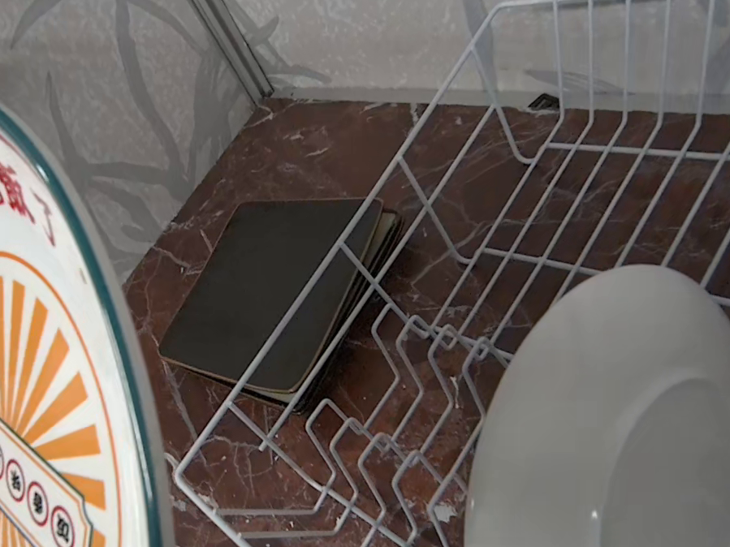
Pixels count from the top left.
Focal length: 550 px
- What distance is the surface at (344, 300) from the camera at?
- Approx. 489 mm.
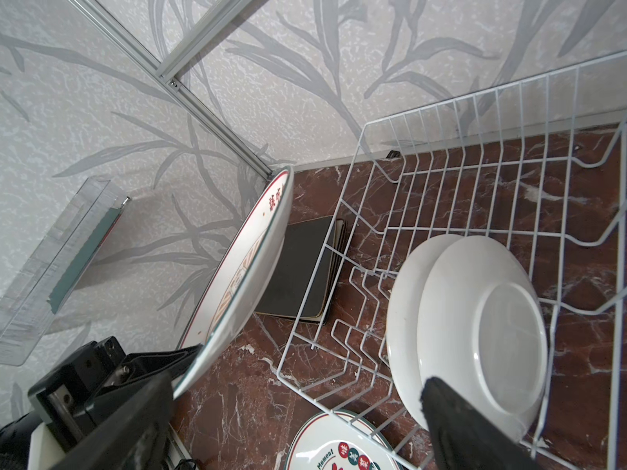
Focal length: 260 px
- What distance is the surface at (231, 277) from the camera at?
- Approx. 288 mm.
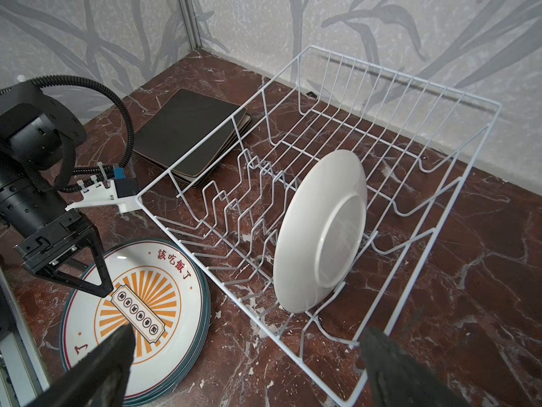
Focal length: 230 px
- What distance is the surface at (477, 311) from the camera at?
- Approx. 351 mm.
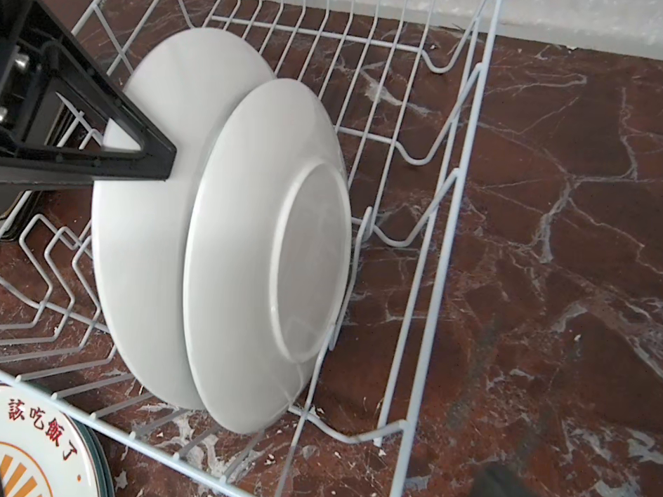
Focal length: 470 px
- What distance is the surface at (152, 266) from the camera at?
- Approx. 207 mm.
